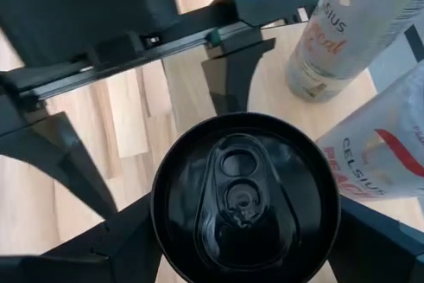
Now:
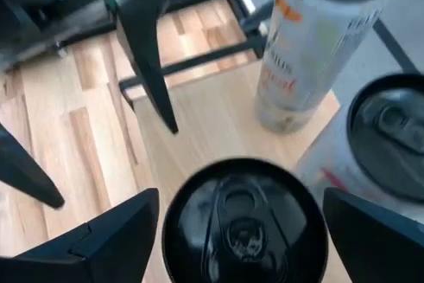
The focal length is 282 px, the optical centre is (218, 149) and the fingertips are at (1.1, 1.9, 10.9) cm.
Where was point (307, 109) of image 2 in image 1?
[345, 78]
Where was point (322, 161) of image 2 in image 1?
[379, 122]
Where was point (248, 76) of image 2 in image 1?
[284, 37]
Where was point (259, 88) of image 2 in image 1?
[298, 49]
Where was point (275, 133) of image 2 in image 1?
[304, 101]
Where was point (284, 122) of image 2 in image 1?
[316, 89]
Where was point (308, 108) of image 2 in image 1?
[346, 77]
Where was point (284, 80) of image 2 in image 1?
[331, 41]
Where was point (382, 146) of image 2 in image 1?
out of view
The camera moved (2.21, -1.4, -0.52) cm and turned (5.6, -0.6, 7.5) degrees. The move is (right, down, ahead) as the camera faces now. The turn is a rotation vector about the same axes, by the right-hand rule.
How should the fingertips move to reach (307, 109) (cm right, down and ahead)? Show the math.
In image 1: (345, 78)
Lens distortion: small
With the camera's turn undone = (345, 78) rotated by (-5.6, 0.6, -7.5) degrees = (337, 91)
Disparity in x = 337 - 307 = 30 px
Pixels from centre = 337 - 218 = 119 px
Depth = (focal length * move right - pixels from centre * move ahead) / disparity = (282 * 2.21 - 119 * (-0.52)) / 30 = (623.22 - (-61.88)) / 30 = 685.1 / 30 = 22.8 cm
Right of the camera = (x - centre x) * depth / focal length = (307 - 218) * 22.8 / 282 = 7.2 cm
Down from the camera = (y - centre y) * depth / focal length = (109 - 149) * 22.8 / 282 = -3.2 cm
From the fingertips = (right, down, depth) - fingertips = (7.2, -3.2, 22.8) - (1.1, 1.9, 10.9) = (6.1, -5.1, 11.9) cm
Between the fingers? no
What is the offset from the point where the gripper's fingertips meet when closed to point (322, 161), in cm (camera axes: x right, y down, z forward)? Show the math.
In image 1: (379, 122)
Lens distortion: small
With the camera's turn undone = (379, 122) rotated by (-5.6, 0.6, -7.5) degrees = (378, 129)
Disparity in x = 378 - 322 = 56 px
Pixels from centre = 378 - 218 = 160 px
Depth = (focal length * move right - pixels from centre * move ahead) / disparity = (282 * 2.21 - 160 * (-0.52)) / 56 = (623.22 - (-83.2)) / 56 = 706.42 / 56 = 12.6 cm
Right of the camera = (x - centre x) * depth / focal length = (322 - 218) * 12.6 / 282 = 4.6 cm
Down from the camera = (y - centre y) * depth / focal length = (161 - 149) * 12.6 / 282 = 0.5 cm
From the fingertips = (right, down, depth) - fingertips = (4.6, 0.5, 12.6) - (1.1, 1.9, 10.9) = (3.5, -1.4, 1.7) cm
Between the fingers? no
